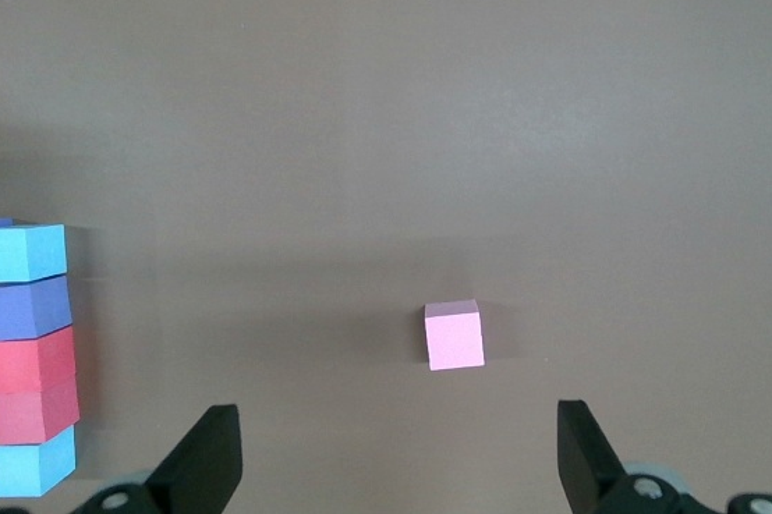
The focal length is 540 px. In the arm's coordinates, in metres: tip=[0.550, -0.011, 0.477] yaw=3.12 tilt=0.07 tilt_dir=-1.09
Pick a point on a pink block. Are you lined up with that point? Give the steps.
Pink block: at (454, 321)
Going straight down, the gripper lands at: (436, 243)
Offset right in the image ≈ 0.021 m
Offset up in the image ≈ -0.081 m
Image right, in the arm's axes = (cos(yaw), sin(yaw)) = (cos(3.12), sin(3.12)) = (-1.000, 0.022)
Image up, in the arm's axes = (-sin(yaw), cos(yaw)) = (-0.022, -1.000)
Move = offset right × image right + offset up × image up = 0.021 × (-1.000, 0.022) + (-0.081) × (-0.022, -1.000) = (-0.019, 0.081) m
Goal = tip + move = (0.550, -0.011) + (-0.019, 0.081) = (0.531, 0.070) m
Length of the move = √((-0.019)² + 0.081²) = 0.083 m
Lined up (within 0.02 m)? 0.083 ≥ 0.02, so no
